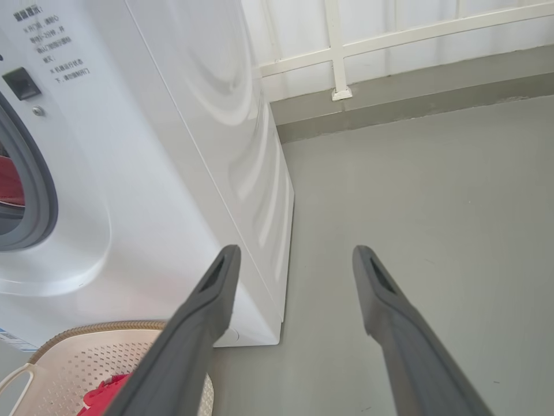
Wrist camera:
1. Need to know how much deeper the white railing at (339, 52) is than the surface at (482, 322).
50.6 centimetres
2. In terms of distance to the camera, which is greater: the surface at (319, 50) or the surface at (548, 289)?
The surface at (319, 50)
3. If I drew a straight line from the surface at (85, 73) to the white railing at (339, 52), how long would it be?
89.7 centimetres
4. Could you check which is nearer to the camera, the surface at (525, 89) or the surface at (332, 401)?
The surface at (332, 401)
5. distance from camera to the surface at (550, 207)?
52.0 centimetres
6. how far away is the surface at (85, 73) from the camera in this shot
19.4 centimetres
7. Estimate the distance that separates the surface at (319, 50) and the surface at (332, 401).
99.3 centimetres
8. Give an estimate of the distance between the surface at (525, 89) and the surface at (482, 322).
82.5 centimetres
